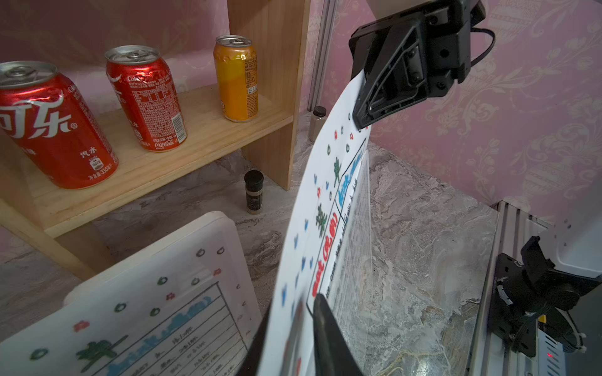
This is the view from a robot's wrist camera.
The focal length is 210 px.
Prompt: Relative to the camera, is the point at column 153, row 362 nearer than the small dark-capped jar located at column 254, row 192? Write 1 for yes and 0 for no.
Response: 1

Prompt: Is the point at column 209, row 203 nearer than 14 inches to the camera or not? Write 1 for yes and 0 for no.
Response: 0

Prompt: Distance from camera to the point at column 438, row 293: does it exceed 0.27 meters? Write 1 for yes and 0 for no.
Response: 1

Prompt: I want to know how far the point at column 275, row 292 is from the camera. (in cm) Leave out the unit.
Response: 6.8

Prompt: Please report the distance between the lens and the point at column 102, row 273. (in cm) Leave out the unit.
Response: 11.5

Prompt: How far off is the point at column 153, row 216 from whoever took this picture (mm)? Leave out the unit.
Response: 482

